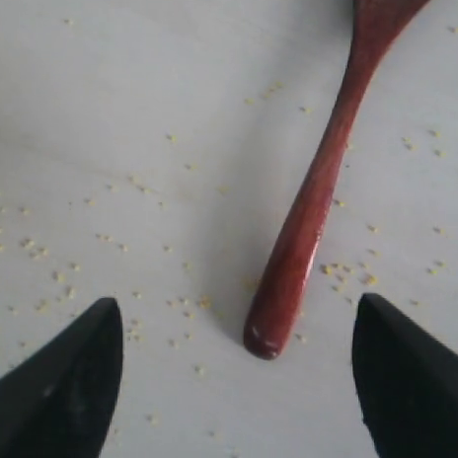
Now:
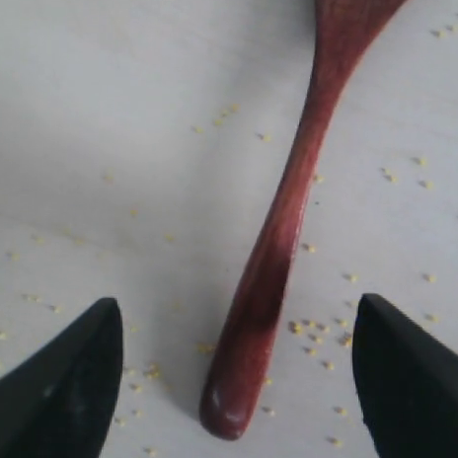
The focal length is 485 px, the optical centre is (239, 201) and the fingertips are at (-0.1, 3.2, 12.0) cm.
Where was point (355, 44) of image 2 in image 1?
[385, 36]
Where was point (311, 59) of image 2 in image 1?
[348, 46]
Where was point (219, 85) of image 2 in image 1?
[268, 65]
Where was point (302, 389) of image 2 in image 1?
[329, 321]
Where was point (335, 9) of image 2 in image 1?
[370, 5]
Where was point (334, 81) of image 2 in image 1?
[366, 65]
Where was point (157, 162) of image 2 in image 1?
[213, 127]
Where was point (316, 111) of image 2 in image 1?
[351, 89]
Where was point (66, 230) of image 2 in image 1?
[134, 181]
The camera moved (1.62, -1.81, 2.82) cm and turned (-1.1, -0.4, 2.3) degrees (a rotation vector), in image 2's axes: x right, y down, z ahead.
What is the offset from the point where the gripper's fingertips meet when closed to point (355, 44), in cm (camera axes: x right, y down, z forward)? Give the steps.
In image 1: (385, 36)
Lens distortion: small
With the camera's turn undone = (385, 36) rotated by (1.1, 0.4, -2.3) degrees = (383, 19)
Shift in x = 383 − 355 = 28 px
Pixels from centre = 383 − 239 = 144 px
Depth = (focal length × move right − pixels from centre × move ahead) ÷ shift = (485 × 1.62 − 144 × 2.82) ÷ 28 = (785.7 − 406.08) ÷ 28 = 379.62 ÷ 28 = 13.6 cm
Right of the camera = (x − centre x) × depth ÷ focal length = (355 − 239) × 13.6 ÷ 485 = 3.3 cm
Down from the camera = (y − centre y) × depth ÷ focal length = (44 − 201) × 13.6 ÷ 485 = -4.4 cm
Offset = (right, down, depth) − fingertips = (3.3, -4.4, 13.6) − (-0.1, 3.2, 12.0) = (3.4, -7.6, 1.6) cm
Between the fingers? no
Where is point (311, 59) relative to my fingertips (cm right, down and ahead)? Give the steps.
In image 1: (348, 46)
Lens distortion: small
With the camera's turn undone = (348, 46) rotated by (1.1, 0.4, -2.3) degrees = (346, 31)
Shift in x = 346 − 311 = 35 px
Pixels from centre = 346 − 239 = 107 px
Depth = (focal length × move right − pixels from centre × move ahead) ÷ shift = (485 × 1.62 − 107 × 2.82) ÷ 35 = (785.7 − 301.74) ÷ 35 = 483.96 ÷ 35 = 13.8 cm
Right of the camera = (x − centre x) × depth ÷ focal length = (311 − 239) × 13.8 ÷ 485 = 2.0 cm
Down from the camera = (y − centre y) × depth ÷ focal length = (59 − 201) × 13.8 ÷ 485 = -4.0 cm
Offset = (right, down, depth) − fingertips = (2.0, -4.0, 13.8) − (-0.1, 3.2, 12.0) = (2.1, -7.2, 1.8) cm
Between the fingers? no
